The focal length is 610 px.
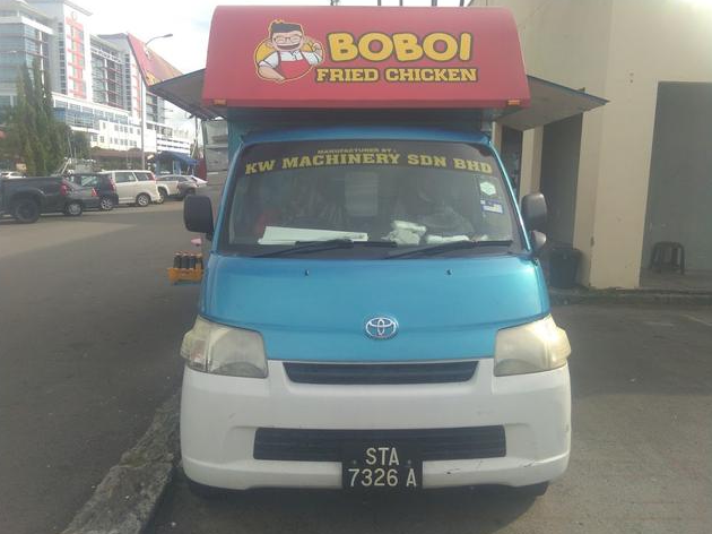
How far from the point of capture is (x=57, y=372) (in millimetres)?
5625

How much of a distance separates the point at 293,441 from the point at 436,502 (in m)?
1.06

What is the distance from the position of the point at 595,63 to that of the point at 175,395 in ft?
24.4

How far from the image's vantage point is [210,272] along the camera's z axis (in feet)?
10.5

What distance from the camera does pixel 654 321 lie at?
7704mm

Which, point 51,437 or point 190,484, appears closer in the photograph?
point 190,484

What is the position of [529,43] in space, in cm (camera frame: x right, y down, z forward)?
(355, -456, 1255)

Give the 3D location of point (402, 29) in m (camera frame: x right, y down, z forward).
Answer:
(0.33, -1.66, 4.29)

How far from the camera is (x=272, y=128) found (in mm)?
4480

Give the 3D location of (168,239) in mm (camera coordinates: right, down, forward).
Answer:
(-5088, -754, 16654)

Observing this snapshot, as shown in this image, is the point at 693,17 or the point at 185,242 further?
the point at 185,242

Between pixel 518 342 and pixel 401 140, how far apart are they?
1.63 metres

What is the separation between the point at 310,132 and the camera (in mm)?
4036

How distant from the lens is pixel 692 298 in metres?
8.67

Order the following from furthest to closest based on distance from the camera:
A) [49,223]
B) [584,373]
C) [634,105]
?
1. [49,223]
2. [634,105]
3. [584,373]

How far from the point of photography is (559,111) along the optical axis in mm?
5498

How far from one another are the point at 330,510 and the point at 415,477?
773mm

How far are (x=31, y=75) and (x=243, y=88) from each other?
57.5 metres

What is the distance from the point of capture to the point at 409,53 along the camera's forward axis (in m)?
4.20

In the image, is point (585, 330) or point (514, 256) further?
point (585, 330)

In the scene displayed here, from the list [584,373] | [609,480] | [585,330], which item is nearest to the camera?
[609,480]

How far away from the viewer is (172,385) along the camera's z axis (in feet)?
17.4

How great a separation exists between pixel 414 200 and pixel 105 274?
28.5ft
